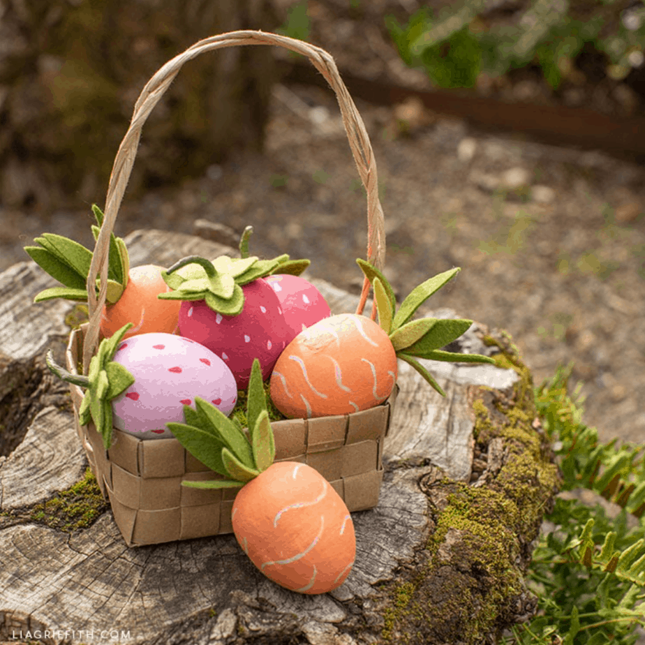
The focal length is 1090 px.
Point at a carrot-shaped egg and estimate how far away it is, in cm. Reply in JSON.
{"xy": [272, 496], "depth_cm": 48.5}
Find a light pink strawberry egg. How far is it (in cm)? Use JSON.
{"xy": [168, 382], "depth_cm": 49.5}
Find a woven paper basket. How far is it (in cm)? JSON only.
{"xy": [297, 439], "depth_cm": 51.3}
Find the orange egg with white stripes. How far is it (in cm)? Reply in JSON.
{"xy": [335, 368], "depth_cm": 51.7}
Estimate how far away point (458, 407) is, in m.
0.637
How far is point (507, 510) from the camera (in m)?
0.568
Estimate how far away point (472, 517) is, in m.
0.559
